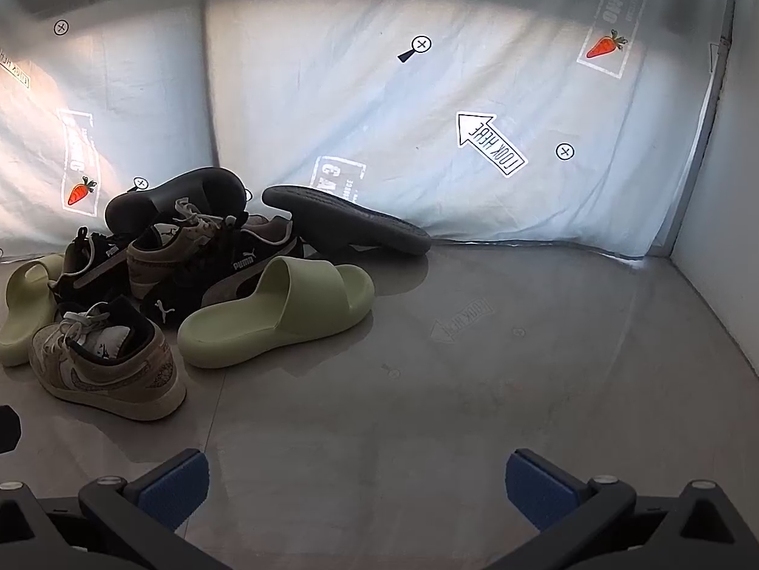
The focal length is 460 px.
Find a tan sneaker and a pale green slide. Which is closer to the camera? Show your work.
Tan sneaker: at (110, 360), depth ≈ 40.7 cm
Pale green slide: at (280, 312), depth ≈ 55.5 cm
Compare the depths: 40.7 < 55.5
Answer: tan sneaker
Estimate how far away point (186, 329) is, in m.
0.52
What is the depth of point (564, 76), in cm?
55.8
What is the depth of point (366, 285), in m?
0.58
